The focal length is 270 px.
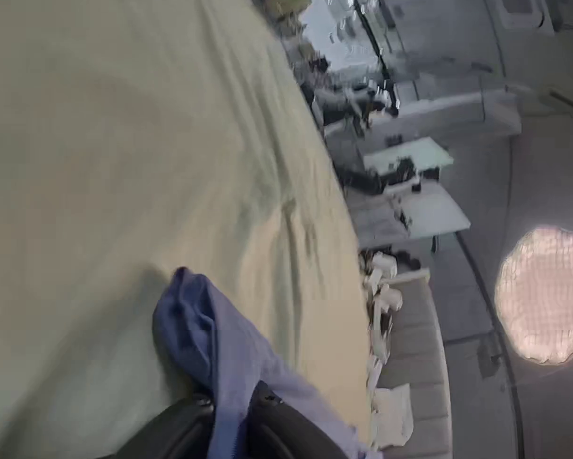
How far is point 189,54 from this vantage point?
0.18 metres

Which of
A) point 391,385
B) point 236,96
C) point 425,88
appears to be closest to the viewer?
point 236,96

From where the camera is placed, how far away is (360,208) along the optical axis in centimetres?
396.4

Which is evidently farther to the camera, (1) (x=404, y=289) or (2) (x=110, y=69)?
(1) (x=404, y=289)

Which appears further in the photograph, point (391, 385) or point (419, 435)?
point (391, 385)

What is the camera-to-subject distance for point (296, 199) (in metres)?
0.35

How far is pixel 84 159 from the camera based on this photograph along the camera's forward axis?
8.0cm

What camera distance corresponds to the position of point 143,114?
11.6 centimetres

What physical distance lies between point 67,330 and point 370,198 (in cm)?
429.0

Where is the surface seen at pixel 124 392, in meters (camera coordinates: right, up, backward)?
(-0.056, -0.057, -0.070)

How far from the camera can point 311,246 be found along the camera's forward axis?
0.36 metres

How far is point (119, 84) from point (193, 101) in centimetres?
6.9

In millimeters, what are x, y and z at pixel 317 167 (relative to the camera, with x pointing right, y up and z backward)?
(79, 152, -648)

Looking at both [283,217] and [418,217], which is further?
[418,217]

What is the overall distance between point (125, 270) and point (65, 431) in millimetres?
63

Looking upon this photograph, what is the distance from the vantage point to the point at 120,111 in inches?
3.96

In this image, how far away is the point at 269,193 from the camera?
0.852ft

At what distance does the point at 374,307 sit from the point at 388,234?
7.494 feet

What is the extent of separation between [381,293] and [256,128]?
1.27 meters

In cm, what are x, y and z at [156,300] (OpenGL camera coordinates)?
(-5.1, -2.8, -9.4)

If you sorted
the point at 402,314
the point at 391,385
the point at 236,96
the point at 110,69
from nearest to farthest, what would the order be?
the point at 110,69 → the point at 236,96 → the point at 391,385 → the point at 402,314

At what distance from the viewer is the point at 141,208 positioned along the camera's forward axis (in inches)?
4.10

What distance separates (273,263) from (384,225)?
11.164 feet
